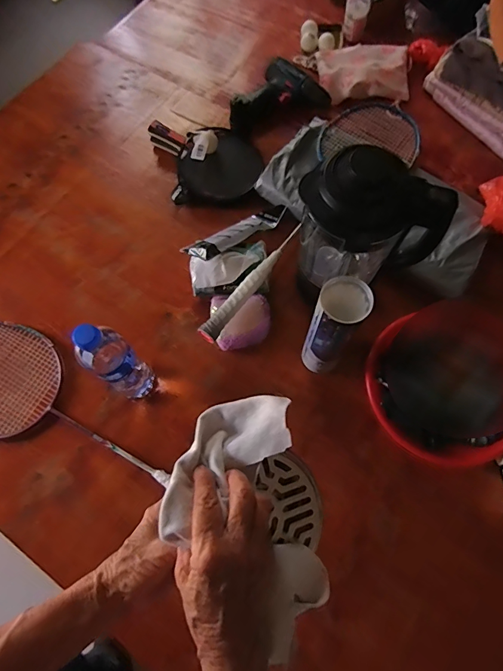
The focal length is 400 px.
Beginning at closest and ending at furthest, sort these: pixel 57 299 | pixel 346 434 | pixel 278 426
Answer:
1. pixel 278 426
2. pixel 346 434
3. pixel 57 299

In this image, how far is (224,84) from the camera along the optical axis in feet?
3.166

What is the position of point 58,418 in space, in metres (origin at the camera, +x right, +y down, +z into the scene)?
(-0.326, 0.140, 0.681)

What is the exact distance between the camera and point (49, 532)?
62.0 cm

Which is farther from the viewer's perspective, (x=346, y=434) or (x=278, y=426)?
(x=346, y=434)

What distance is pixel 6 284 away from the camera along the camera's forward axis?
0.763 meters

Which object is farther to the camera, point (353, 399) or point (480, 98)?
point (480, 98)

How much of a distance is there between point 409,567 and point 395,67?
98.8 centimetres

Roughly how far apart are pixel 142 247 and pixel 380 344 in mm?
484

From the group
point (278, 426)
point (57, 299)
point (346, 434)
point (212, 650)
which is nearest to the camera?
point (212, 650)

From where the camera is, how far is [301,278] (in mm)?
743

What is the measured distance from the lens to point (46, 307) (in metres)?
0.752

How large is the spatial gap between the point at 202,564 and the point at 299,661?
38.4 centimetres

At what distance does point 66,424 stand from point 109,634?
0.577 meters

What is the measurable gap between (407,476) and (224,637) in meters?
0.408

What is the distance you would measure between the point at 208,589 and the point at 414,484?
41.4cm

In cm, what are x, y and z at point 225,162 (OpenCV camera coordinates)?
(-5.2, -34.8, 80.9)

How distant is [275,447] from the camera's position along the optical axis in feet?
1.200

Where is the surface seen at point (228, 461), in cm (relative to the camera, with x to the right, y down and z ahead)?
(-2.1, 11.6, 37.2)

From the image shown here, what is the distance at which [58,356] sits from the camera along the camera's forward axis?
0.703 metres

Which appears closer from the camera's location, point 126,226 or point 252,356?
point 252,356

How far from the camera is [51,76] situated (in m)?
0.953

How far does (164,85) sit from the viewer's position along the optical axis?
949mm
